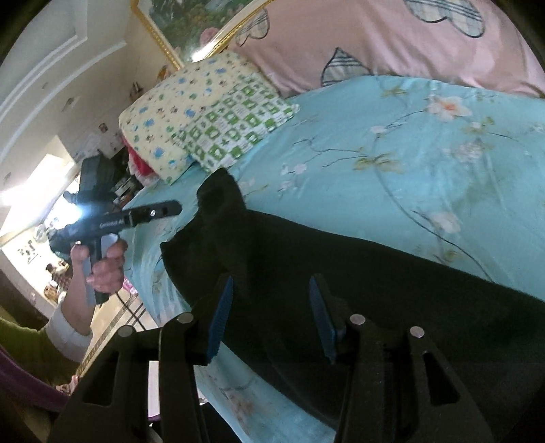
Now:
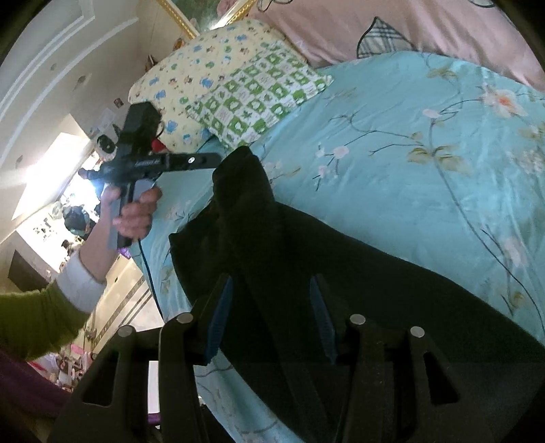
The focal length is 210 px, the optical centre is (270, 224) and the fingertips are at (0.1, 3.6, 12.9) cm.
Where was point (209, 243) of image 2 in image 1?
[195, 248]
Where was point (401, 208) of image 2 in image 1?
[344, 204]
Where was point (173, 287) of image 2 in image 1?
[165, 289]
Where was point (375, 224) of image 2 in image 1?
[325, 218]
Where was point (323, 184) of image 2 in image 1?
[285, 195]
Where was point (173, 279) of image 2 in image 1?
[164, 281]
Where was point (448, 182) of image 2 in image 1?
[383, 181]
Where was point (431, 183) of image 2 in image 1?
[369, 183]
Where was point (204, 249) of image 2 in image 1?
[191, 253]
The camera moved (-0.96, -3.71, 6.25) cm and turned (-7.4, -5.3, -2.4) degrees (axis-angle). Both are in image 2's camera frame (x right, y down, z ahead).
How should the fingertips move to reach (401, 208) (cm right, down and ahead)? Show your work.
Same point in image 1: (344, 204)
Lens distortion: too large to triangulate
Depth ≈ 17.6 cm
Right of the camera ≈ 12.7 cm
Down from the camera ≈ -1.7 cm
From the fingertips = (right, down, depth) - fingertips = (12.7, -1.7, 17.6) - (0.1, 3.6, 12.9) = (12.6, -5.3, 4.7) cm
Is that point where the fingertips would close? no
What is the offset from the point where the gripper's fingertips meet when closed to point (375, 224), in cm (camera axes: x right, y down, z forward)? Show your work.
Same point in image 1: (325, 218)
Lens distortion: small
Without the rotation = (325, 218) rotated by (7.4, 5.3, 2.4) degrees = (348, 193)
Shift in y = 193 - 224 = -31 px
Pixels from centre = 193 - 224 = -31 px
Depth = (focal length * move down - pixels from centre * move ahead) / shift = (210 * (-3.71) - (-31) * 6.25) / (-31) = (-779.1 - (-193.75)) / (-31) = -585.35 / (-31) = 18.9 cm
Right of the camera ≈ 10.3 cm
Down from the camera ≈ 0.0 cm
From the fingertips = (right, down, depth) - fingertips = (10.3, 0.0, 18.9) - (0.1, 3.6, 12.9) = (10.2, -3.6, 6.0) cm
Is that point where the fingertips would close? no
